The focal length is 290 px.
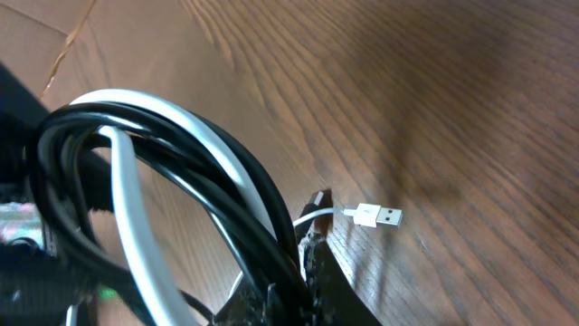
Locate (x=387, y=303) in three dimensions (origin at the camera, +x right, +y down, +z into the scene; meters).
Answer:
(0.069, 0.097, 0.198)

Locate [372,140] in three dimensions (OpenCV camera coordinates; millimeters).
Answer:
(66, -16, 228)

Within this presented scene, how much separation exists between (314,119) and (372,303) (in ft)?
0.499

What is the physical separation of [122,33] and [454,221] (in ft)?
1.986

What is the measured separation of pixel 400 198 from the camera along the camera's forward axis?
0.208 meters

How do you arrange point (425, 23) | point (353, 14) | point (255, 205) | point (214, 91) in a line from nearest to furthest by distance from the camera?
1. point (255, 205)
2. point (425, 23)
3. point (353, 14)
4. point (214, 91)

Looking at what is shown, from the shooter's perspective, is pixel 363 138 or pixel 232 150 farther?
pixel 363 138

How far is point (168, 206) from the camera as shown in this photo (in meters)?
0.355

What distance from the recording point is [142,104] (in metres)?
0.087

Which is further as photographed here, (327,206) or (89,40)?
(89,40)

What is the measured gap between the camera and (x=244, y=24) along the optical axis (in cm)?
34.4

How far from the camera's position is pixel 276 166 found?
0.275 m

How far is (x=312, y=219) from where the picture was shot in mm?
235

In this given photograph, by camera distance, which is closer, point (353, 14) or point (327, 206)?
point (327, 206)

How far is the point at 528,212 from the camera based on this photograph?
16.7 cm

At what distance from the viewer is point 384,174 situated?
21.7cm

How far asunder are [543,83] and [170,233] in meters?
0.361

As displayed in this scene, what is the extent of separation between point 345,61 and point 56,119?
8.58 inches

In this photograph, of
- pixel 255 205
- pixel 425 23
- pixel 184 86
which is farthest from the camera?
pixel 184 86

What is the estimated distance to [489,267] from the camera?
171 mm

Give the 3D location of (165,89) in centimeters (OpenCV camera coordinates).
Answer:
(-17.2, -10.2, 41.4)

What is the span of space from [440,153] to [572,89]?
0.076 metres

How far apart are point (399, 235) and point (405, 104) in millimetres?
96
